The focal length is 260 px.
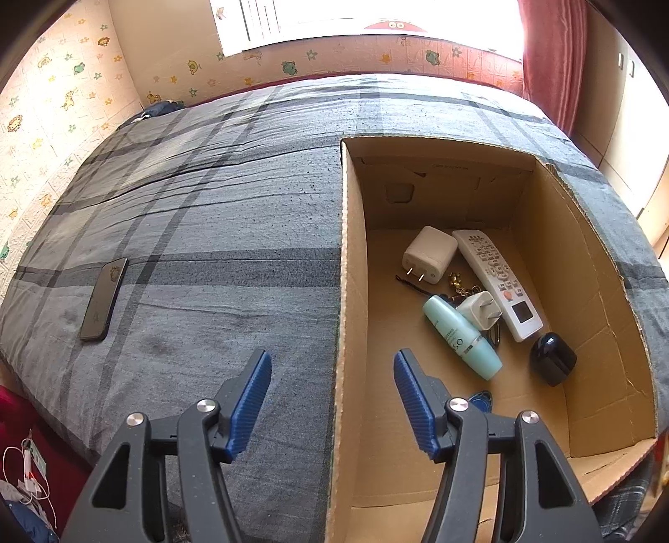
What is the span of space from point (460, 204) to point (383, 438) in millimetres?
248

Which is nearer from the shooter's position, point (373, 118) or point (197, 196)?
point (197, 196)

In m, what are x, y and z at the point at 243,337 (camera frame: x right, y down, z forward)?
(-0.082, 0.046, 0.233)

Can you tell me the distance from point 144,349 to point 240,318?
0.131 metres

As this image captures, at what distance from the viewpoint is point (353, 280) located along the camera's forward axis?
0.435ft

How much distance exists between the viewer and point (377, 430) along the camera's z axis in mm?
176

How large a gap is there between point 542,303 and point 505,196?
12.8cm

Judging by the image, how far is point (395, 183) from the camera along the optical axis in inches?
9.42

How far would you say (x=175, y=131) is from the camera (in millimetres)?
647

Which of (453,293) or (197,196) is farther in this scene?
(197,196)

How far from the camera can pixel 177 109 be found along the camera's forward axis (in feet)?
3.125

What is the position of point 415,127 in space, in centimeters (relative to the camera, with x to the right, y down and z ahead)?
(17.8, -33.7, 43.7)

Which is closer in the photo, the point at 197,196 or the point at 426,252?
the point at 426,252

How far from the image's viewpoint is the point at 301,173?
37.7cm

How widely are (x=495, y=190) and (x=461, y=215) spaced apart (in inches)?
2.07

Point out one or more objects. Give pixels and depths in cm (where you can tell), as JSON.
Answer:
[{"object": "cardboard box", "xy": [349, 293], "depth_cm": 12.1}, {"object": "plaid bedspread", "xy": [209, 209], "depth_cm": 36.2}, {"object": "dark phone", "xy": [103, 299]}]

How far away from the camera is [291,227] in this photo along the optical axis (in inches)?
12.20

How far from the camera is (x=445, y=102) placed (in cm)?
51.7
